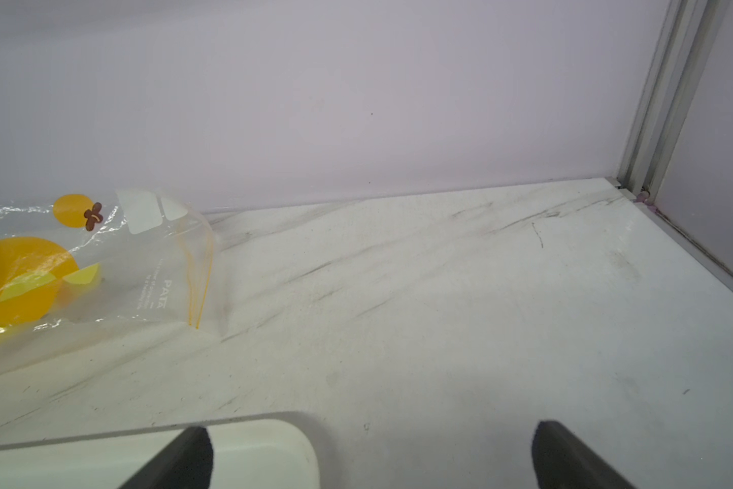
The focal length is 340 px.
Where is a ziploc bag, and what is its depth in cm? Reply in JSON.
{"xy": [77, 272], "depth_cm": 25.9}
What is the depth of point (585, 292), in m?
0.26
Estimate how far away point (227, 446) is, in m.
0.19
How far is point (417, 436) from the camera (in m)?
0.19
